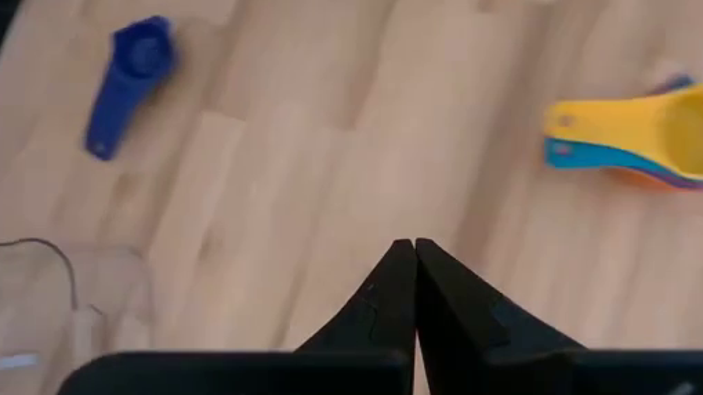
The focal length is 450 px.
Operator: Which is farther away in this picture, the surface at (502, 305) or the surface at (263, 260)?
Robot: the surface at (263, 260)
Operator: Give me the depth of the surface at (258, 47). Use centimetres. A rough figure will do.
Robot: 40 cm
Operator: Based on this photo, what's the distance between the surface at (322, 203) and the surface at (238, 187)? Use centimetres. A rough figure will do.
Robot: 8 cm
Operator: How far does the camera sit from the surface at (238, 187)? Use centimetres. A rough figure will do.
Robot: 39 cm
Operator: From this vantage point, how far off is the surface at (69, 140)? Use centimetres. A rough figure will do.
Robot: 41 cm
